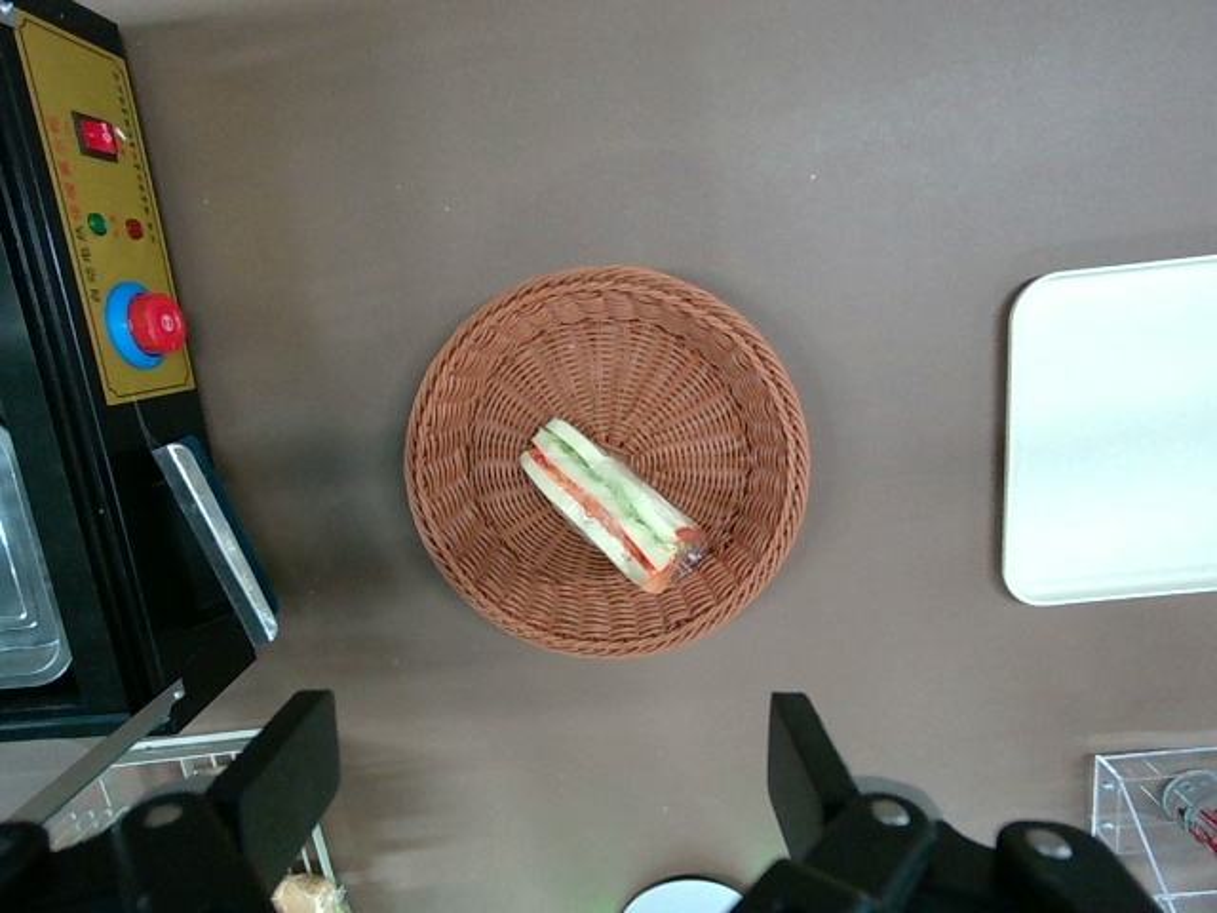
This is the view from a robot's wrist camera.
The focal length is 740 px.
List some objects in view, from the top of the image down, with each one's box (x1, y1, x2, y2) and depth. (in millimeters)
1. black toaster oven: [0, 0, 278, 740]; 475 mm
2. white rectangular tray: [1004, 257, 1217, 605]; 570 mm
3. brown wicker basket: [405, 268, 810, 658]; 551 mm
4. wrapped sandwich: [519, 418, 705, 593]; 490 mm
5. clear plastic container: [0, 426, 70, 689]; 517 mm
6. white wire basket: [44, 730, 338, 884]; 668 mm
7. white wire basket: [1091, 748, 1217, 913]; 659 mm

